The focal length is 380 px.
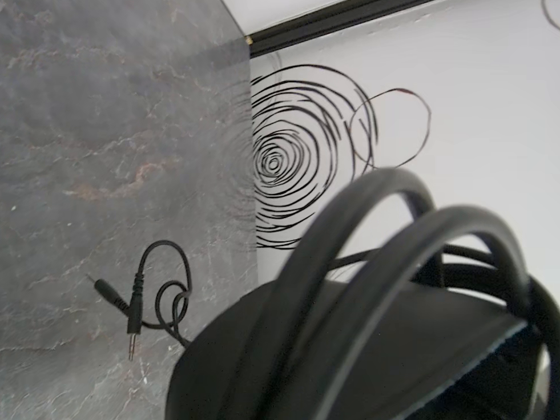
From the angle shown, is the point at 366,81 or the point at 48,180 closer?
the point at 48,180

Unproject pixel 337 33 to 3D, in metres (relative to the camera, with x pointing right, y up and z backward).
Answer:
(0.086, 0.283, -0.748)

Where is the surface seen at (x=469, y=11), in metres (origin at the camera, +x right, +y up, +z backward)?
(0.266, 0.273, -0.701)

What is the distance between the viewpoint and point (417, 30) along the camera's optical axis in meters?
0.715

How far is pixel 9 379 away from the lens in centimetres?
18.6

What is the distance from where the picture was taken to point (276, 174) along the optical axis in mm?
736

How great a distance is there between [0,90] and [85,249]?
0.114 m

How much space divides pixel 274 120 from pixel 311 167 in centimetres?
11.3

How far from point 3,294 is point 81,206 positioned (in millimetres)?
88

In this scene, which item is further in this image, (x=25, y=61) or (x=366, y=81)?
(x=366, y=81)

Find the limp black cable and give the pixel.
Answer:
(136,310)

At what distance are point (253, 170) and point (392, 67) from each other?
26.8 centimetres

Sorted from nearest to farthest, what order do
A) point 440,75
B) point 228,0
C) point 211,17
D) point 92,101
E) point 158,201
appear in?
point 92,101, point 158,201, point 211,17, point 228,0, point 440,75

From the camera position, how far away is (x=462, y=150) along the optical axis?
67.1cm

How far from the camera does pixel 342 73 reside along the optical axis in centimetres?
73.5

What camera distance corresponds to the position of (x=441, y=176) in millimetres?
672

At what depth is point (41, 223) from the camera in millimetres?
223

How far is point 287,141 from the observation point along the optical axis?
2.426 feet
